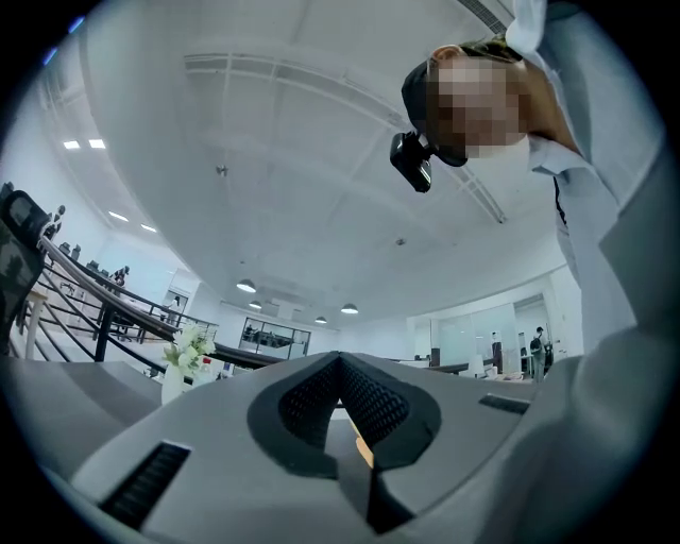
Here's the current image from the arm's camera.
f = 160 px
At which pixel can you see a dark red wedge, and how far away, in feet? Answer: There isn't a dark red wedge in this view.
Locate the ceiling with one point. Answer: (267, 129)
